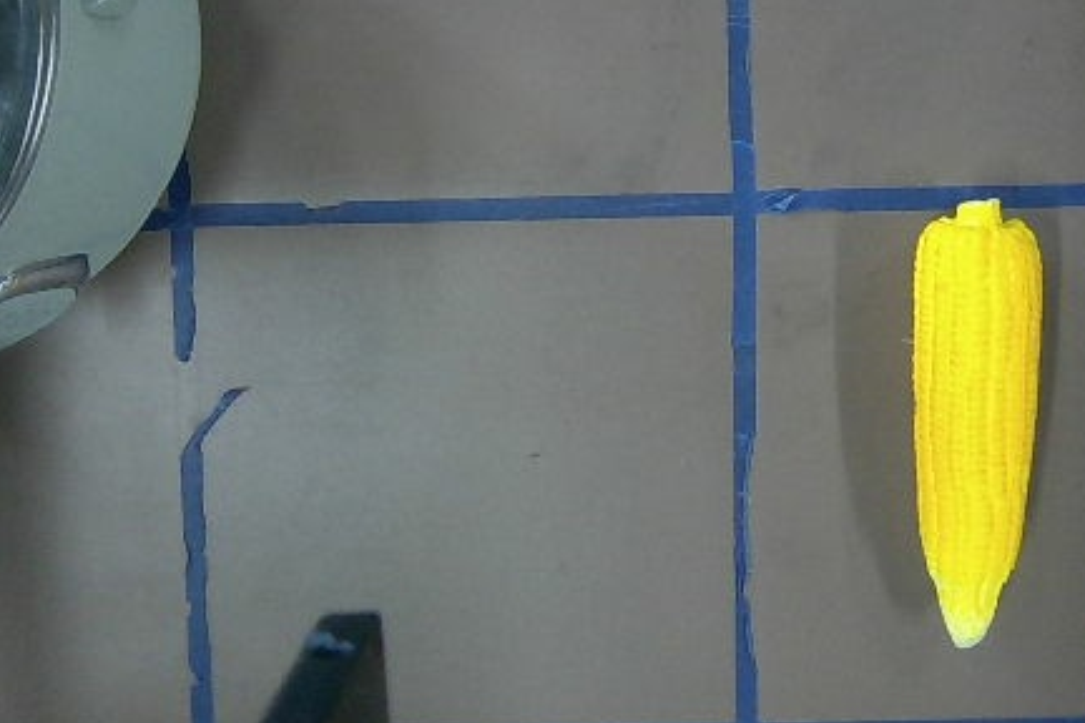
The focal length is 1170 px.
> Could you tell me the width of the corn near (978, 262) in millimeters?
47 mm
> how long the corn near (978, 262) is in millimeters?
186 mm
